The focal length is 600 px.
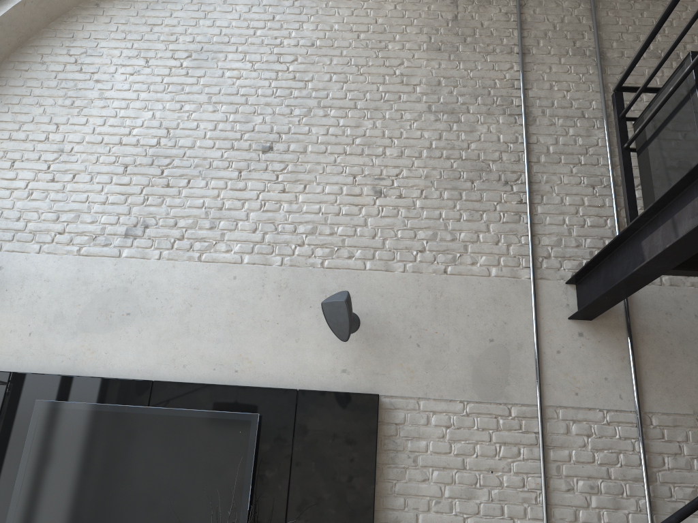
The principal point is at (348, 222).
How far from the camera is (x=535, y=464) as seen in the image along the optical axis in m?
3.48

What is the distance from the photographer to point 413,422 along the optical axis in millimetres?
3579

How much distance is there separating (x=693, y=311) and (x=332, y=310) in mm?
2266

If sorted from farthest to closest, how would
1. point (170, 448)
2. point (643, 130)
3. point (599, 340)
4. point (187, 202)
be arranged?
1. point (187, 202)
2. point (599, 340)
3. point (170, 448)
4. point (643, 130)

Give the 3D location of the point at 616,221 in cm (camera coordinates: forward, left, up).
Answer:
(398, -177, 0)

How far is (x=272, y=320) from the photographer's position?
3827mm

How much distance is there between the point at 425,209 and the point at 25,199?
9.09 ft

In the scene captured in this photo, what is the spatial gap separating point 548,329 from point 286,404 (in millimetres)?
1673

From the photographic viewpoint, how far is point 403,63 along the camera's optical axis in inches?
179

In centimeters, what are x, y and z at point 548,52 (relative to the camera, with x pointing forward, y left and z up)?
(455, -150, 128)

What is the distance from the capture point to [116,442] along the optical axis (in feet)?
11.2

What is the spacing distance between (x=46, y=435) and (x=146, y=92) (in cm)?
244

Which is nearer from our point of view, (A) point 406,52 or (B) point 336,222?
(B) point 336,222

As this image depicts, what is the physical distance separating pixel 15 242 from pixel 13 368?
0.86 metres

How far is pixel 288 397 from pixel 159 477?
82 centimetres

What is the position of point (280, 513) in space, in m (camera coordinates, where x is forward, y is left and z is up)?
(3.33, 0.38, -1.61)

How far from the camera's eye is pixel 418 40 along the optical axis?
4.62m

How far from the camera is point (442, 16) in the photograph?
4.70m

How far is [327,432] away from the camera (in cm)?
348

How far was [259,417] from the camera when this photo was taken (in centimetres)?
352

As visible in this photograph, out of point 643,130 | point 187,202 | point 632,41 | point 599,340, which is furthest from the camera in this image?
point 632,41

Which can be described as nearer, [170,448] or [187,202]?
[170,448]
